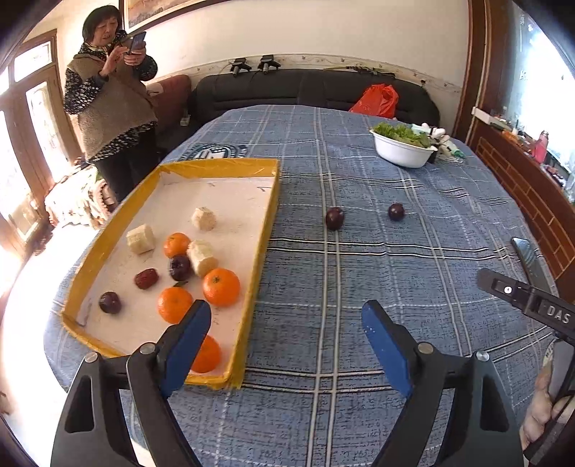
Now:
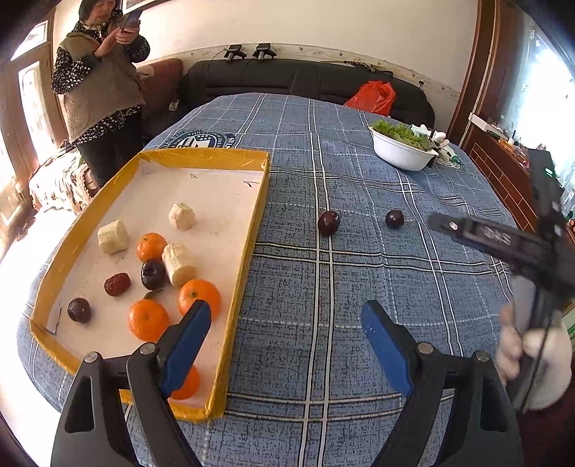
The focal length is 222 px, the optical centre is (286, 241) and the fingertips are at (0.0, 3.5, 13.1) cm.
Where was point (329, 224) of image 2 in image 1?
[334, 219]
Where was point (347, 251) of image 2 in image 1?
[352, 242]
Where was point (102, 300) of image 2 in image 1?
[131, 292]
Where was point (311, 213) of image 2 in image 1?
[319, 211]
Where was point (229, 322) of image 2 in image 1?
[245, 307]
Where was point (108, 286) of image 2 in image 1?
[138, 280]
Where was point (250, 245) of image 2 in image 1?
[264, 241]
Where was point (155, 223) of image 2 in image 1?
[179, 225]
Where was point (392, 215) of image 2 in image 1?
[393, 209]
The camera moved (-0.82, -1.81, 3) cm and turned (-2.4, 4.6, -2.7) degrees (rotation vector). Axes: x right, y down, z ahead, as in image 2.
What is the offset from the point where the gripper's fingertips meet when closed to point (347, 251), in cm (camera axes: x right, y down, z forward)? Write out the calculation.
Same point in image 1: (352, 242)
Lens distortion: small
Without the rotation = (352, 242) rotated by (2.4, -4.6, 2.7) degrees = (333, 235)
Parallax in y = 235 - 251 = -16 px
Pixels from centre = 235 - 241 = -6 px
Depth = (focal length × move down - pixels from centre × move ahead) / parallax = (222 × (-1.81) - (-6) × 3) / (-16) = (-401.82 - (-18)) / (-16) = -383.82 / (-16) = 24.0 cm
Right of the camera ≈ 6.8 cm
Down from the camera ≈ 1.1 cm
Offset = (right, down, depth) - fingertips = (6.8, 1.1, 24.0) - (0.0, 3.5, 13.1) = (6.8, -2.4, 10.9) cm
Between the fingers? no
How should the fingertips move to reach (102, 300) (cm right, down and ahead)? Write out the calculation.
Same point in image 1: (131, 292)
Lens distortion: too large to triangulate
Depth ≈ 16.8 cm
Right of the camera ≈ -19.6 cm
Down from the camera ≈ 6.3 cm
Offset = (right, down, depth) - fingertips = (-19.6, 6.3, 16.8) - (0.0, 3.5, 13.1) = (-19.6, 2.8, 3.7) cm
Between the fingers? no
